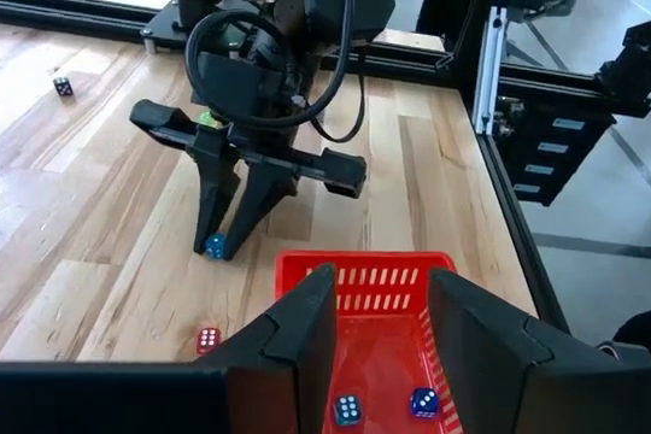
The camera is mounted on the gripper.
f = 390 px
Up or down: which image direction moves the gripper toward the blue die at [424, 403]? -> down
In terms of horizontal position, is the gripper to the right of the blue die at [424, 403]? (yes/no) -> no
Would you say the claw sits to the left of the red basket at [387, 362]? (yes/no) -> yes
